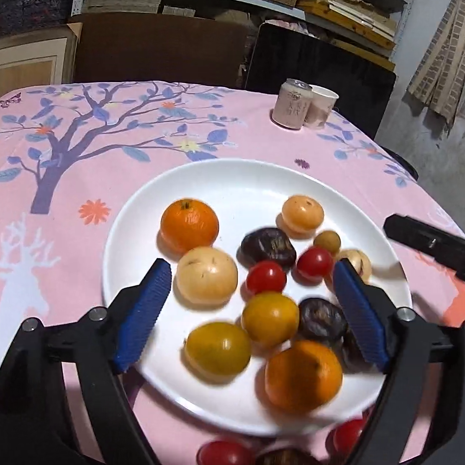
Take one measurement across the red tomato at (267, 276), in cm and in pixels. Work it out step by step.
Real size ≈ 3.0 cm
Edge pixels: (245, 279), (286, 275)
Size in pixels = √((286 - 245)² + (279 - 275)²) = 41 px
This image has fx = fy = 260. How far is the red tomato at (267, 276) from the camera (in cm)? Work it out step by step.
Distance = focal length × real size / size in pixels = 260 × 3.0 / 41 = 19.0 cm
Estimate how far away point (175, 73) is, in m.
1.125
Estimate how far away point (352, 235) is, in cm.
26.3
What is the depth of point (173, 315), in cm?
15.9
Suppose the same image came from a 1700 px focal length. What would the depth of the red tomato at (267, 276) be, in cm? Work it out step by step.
Distance = focal length × real size / size in pixels = 1700 × 3.0 / 41 = 124.4 cm
